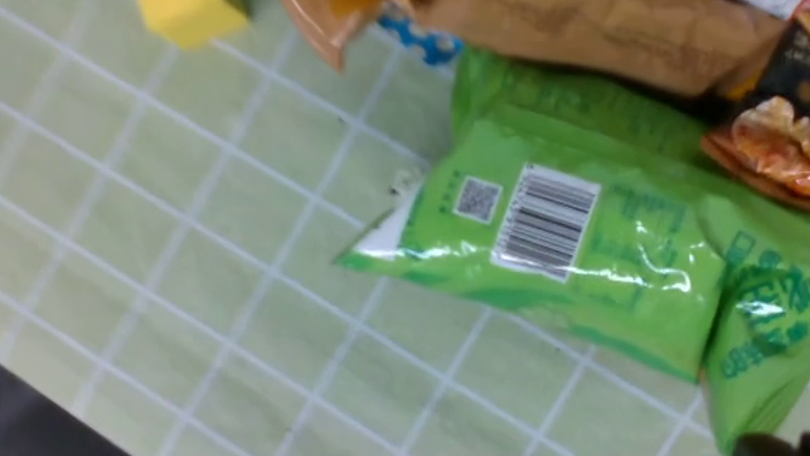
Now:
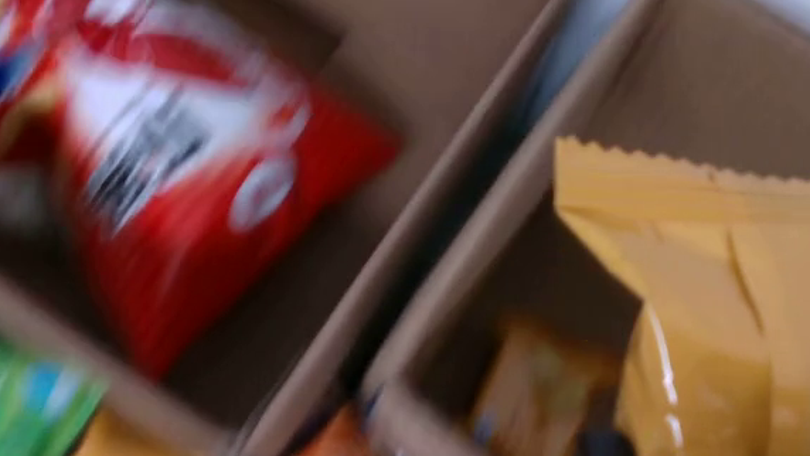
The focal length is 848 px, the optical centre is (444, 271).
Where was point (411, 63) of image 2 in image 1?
out of view
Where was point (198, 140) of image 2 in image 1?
out of view
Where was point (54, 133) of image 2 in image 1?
out of view
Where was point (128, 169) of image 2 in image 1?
out of view
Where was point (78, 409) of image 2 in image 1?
out of view
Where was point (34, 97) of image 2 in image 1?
out of view
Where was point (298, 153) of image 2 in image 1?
out of view
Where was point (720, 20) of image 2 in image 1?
out of view
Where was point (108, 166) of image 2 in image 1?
out of view
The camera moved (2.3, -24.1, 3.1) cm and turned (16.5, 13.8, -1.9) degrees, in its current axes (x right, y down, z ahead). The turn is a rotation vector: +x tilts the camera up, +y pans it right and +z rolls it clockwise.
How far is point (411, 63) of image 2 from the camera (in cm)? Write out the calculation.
Match in image 1: out of view, so can't triangulate
Depth: about 41.8 cm
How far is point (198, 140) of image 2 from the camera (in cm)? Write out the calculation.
Match in image 1: out of view, so can't triangulate
Depth: about 35.1 cm
